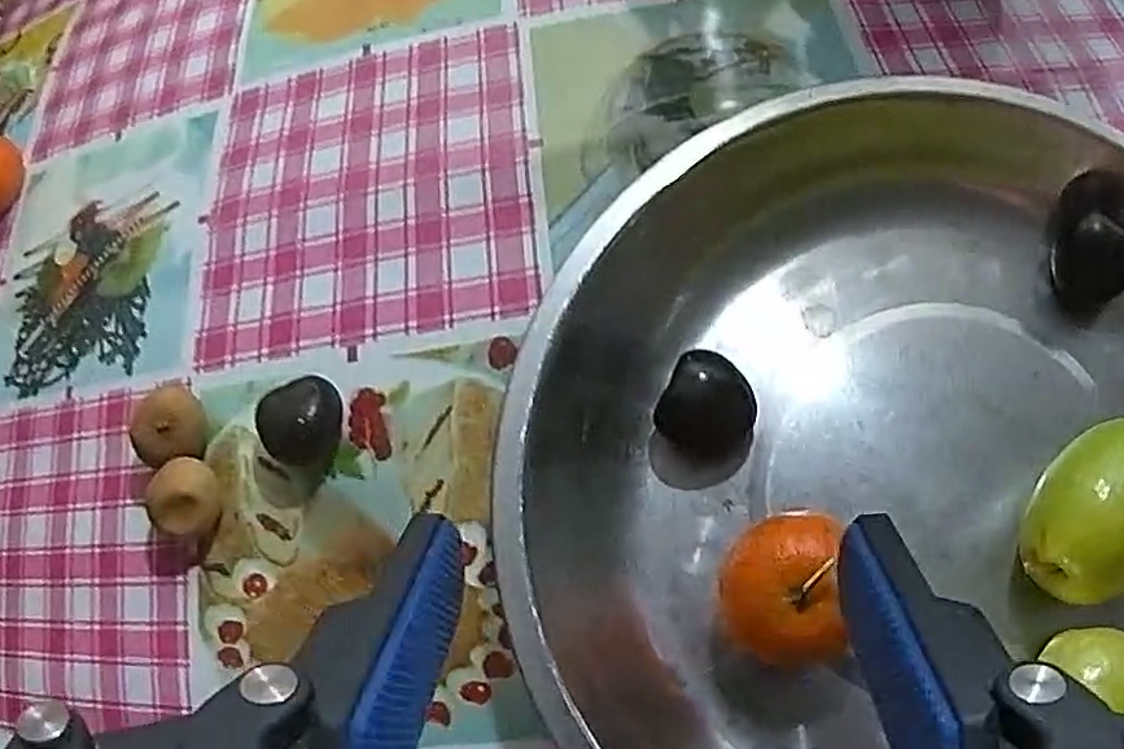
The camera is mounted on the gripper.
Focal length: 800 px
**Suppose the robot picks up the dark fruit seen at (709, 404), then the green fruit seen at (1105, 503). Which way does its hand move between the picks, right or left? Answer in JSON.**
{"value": "right"}

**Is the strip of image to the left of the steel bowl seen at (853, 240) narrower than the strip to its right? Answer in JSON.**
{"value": "no"}

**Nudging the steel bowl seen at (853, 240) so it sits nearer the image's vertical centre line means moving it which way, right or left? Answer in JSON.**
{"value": "left"}

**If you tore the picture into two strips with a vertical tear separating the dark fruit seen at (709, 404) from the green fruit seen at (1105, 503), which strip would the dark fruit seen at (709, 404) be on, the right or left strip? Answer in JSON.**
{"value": "left"}

